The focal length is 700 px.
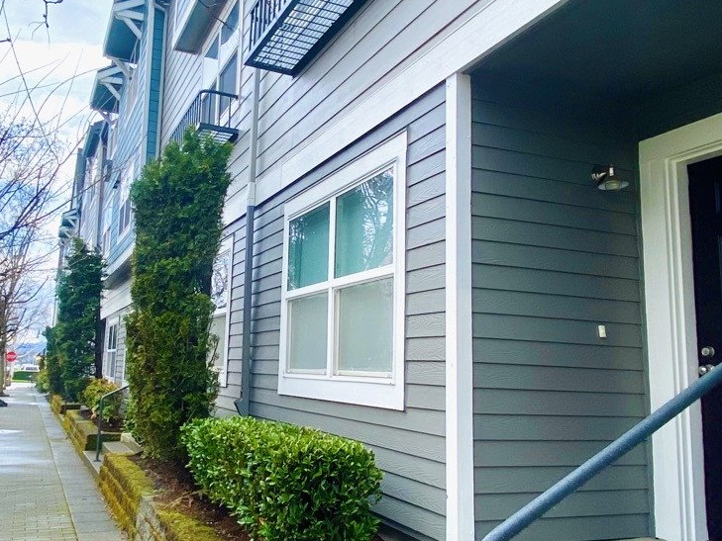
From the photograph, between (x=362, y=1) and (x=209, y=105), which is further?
(x=209, y=105)

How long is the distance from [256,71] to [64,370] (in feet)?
46.6

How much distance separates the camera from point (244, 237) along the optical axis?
24.4 ft

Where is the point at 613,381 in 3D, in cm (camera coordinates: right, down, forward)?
(136, 61, 402)

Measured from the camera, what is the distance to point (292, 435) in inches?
154

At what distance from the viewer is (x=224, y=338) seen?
26.2 feet

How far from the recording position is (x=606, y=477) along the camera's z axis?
12.6 feet

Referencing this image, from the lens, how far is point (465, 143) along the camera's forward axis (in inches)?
149

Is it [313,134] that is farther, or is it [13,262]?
[13,262]

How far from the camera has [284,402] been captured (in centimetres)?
596

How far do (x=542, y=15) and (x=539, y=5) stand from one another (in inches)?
2.1

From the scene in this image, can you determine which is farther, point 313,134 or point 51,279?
point 51,279

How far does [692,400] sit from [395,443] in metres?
2.20

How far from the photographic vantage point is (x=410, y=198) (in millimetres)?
4218

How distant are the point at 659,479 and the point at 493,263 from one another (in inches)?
58.0

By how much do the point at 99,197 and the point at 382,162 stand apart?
19793 mm

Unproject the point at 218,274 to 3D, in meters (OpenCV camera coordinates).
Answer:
(-1.74, 0.05, 8.30)

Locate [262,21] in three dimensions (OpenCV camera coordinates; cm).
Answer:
(-93, -234, 649)

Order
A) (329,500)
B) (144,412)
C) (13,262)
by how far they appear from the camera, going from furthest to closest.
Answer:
(13,262), (144,412), (329,500)

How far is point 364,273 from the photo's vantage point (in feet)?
15.7

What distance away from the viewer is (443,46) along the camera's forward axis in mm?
4008

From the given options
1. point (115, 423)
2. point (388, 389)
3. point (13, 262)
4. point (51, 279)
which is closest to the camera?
point (388, 389)

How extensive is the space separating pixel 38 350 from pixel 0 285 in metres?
38.5
